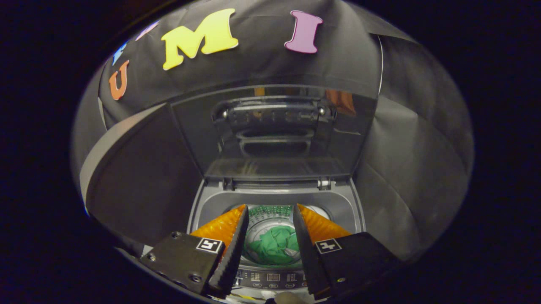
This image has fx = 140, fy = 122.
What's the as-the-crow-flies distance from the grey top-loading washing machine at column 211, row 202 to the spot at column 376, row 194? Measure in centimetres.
Close to 64.5 cm.
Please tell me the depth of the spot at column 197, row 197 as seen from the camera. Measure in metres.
Its depth is about 0.258 m.
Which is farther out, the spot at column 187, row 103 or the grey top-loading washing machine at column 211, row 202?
I'd go with the grey top-loading washing machine at column 211, row 202.
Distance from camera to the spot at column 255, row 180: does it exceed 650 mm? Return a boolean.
False
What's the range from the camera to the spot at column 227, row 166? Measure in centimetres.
I'd say 26.7 cm.
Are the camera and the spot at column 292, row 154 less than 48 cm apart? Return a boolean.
True
